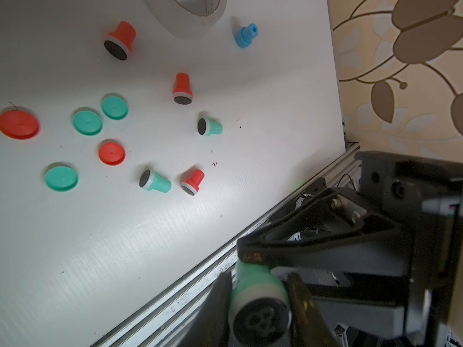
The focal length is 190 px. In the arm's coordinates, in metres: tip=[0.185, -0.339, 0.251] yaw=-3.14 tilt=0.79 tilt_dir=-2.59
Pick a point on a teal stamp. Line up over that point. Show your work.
Teal stamp: at (255, 288)
Where the gripper would land: (151, 199)
Gap right in the image ≈ -0.014 m, after correcting for the viewing angle (in raw pixels, the point is right of the landing spot)
Gap up in the image ≈ 0.011 m, after correcting for the viewing angle (in raw pixels, the point is below the landing spot)
Image right, in the arm's axes = (cos(yaw), sin(yaw)) = (cos(-3.14), sin(-3.14)) = (-1.000, -0.002)
Image up, in the arm's axes = (-sin(yaw), cos(yaw)) = (0.002, -1.000)
Move = gap right × image right + gap up × image up = -0.014 × (-1.000, -0.002) + 0.011 × (0.002, -1.000) = (0.014, -0.011) m
Target = tip + move = (0.185, -0.339) + (0.014, -0.011) = (0.199, -0.350) m
Length of the move = √(0.014² + (-0.011)²) = 0.018 m
Lined up to begin with (within 0.02 m)? 0.018 < 0.02, so yes
